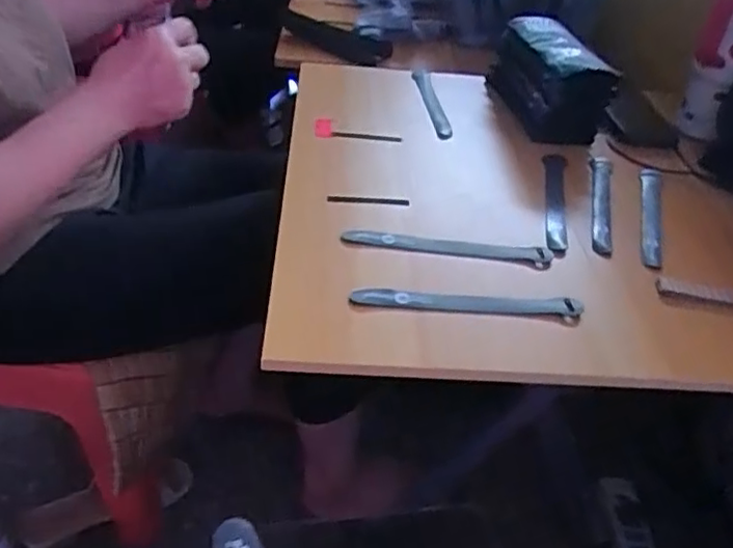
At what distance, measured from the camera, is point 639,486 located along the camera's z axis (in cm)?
106.1

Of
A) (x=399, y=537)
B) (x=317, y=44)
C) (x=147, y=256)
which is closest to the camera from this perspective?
(x=147, y=256)

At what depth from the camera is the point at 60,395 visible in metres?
0.754

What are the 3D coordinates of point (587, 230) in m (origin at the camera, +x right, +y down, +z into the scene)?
(0.238, -0.046, 0.702)

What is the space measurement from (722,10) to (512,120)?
0.361 metres

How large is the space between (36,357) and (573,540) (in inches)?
29.39

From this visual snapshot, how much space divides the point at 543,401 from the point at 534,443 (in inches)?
2.56

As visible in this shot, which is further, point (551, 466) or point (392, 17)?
point (392, 17)

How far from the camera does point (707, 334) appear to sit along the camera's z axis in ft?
1.982

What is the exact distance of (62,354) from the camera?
0.731 metres

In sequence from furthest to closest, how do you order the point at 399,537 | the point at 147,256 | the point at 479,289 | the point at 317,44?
the point at 317,44 > the point at 399,537 > the point at 147,256 > the point at 479,289

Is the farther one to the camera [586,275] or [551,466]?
[551,466]

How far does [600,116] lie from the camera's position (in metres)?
0.887

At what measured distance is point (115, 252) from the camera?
2.254ft

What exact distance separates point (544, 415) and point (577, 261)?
297 millimetres

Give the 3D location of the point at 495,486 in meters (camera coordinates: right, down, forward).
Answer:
(0.177, 0.290, 0.890)

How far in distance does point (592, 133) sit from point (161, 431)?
700 millimetres

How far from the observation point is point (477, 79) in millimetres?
1047

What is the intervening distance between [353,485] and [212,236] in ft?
1.407

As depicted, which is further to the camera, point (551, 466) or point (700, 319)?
point (551, 466)

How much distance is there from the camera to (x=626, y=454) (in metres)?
1.091

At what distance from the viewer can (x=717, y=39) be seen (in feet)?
3.173

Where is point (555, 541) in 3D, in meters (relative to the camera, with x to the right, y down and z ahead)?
(0.267, 0.376, 0.917)
